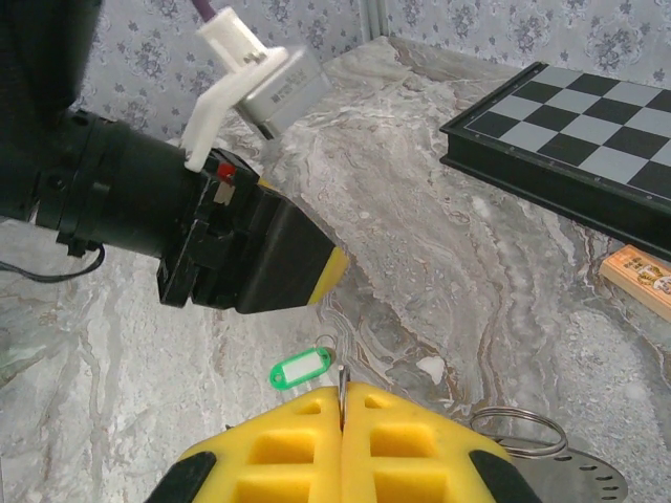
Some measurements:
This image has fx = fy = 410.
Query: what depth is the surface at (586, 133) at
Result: 382 mm.
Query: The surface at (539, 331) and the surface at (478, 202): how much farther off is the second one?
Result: 104 mm.
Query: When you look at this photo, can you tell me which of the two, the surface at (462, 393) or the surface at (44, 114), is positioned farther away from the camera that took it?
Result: The surface at (462, 393).
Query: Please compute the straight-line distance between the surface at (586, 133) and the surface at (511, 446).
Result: 296 mm.
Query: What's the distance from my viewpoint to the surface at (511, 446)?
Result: 251 mm.
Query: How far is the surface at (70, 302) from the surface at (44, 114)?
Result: 336 mm.
